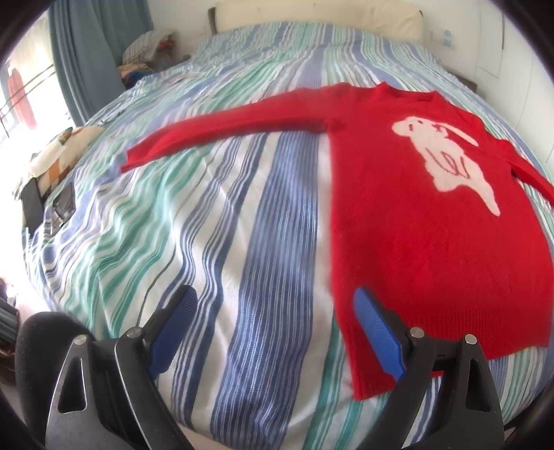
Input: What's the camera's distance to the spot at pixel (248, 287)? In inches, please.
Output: 5.7 in
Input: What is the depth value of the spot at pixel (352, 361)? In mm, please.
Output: 104 mm
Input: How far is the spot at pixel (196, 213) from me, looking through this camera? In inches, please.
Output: 7.5 in
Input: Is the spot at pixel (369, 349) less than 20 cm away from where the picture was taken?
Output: yes
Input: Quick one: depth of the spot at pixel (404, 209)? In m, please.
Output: 0.165 m
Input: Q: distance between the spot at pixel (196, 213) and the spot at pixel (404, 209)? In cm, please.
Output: 19.0 cm
